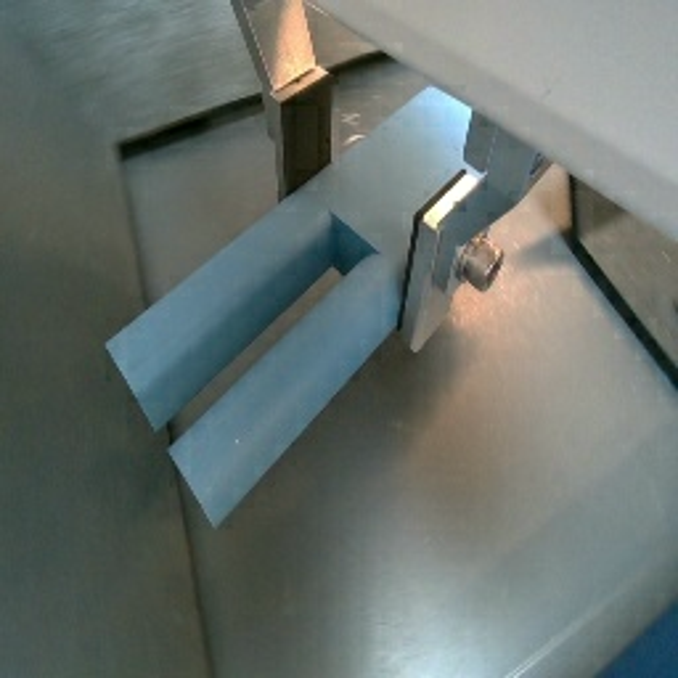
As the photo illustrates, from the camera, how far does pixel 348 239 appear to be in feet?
0.45

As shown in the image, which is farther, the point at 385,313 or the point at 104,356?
the point at 104,356

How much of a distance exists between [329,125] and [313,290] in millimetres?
68

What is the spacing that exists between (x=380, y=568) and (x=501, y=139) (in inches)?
4.50

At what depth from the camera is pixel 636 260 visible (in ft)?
0.66

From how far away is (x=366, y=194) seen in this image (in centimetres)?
14.3

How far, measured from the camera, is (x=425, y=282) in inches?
4.41

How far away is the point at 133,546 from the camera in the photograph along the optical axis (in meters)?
0.13

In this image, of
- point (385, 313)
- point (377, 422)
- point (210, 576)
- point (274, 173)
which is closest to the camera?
point (385, 313)

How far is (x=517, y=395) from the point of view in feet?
0.59

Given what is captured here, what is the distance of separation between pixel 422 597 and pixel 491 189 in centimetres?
10.7

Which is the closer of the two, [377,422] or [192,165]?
[377,422]

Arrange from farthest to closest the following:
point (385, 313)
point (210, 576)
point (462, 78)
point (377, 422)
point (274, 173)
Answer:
point (274, 173) > point (377, 422) > point (210, 576) > point (385, 313) > point (462, 78)

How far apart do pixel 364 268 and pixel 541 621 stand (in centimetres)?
11.1

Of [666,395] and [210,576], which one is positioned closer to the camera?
[210,576]

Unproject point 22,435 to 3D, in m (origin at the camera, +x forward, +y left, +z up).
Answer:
(0.123, 0.092, -0.021)

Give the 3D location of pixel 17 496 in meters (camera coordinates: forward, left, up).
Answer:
(0.114, 0.087, -0.032)

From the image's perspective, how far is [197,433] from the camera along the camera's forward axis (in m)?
0.10

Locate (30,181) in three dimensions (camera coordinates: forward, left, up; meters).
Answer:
(0.173, 0.127, 0.051)

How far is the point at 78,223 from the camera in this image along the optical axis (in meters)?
0.18

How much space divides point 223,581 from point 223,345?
69 millimetres

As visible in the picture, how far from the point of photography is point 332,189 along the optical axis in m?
0.14
